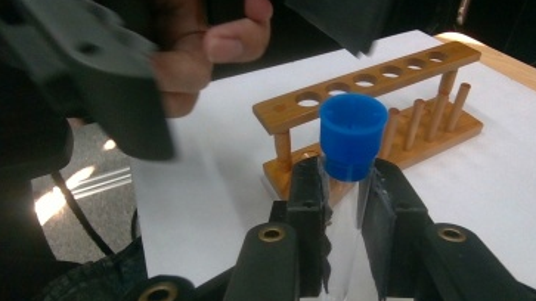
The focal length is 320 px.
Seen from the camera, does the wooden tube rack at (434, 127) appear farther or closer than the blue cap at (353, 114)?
Farther.
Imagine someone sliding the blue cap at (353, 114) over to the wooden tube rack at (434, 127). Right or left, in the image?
Right.
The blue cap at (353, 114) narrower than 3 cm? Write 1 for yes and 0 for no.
1
